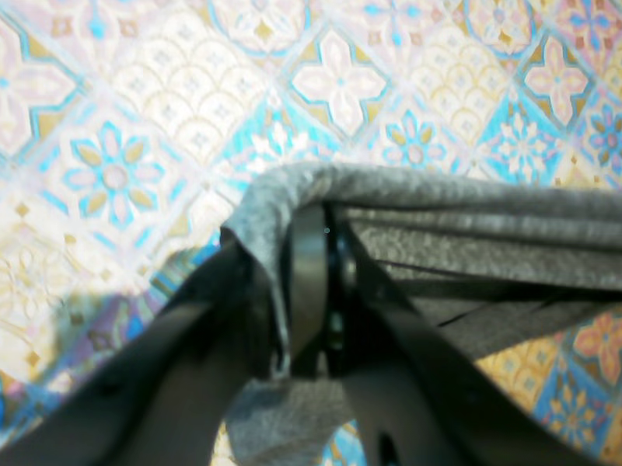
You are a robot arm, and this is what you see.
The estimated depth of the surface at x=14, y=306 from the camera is 26.0 centimeters.
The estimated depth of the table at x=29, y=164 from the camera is 27.4 centimeters.
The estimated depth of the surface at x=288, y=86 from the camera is 33.9 centimeters.
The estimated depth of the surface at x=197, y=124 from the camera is 31.3 centimeters.
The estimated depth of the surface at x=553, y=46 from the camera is 43.0 centimeters.
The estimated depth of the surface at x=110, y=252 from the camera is 28.3 centimeters.
